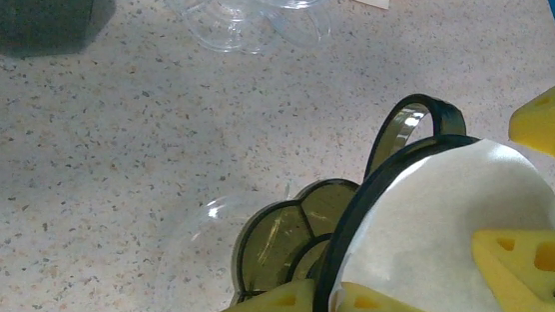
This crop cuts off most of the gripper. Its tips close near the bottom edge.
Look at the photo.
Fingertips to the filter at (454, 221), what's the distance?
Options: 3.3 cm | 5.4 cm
5.4 cm
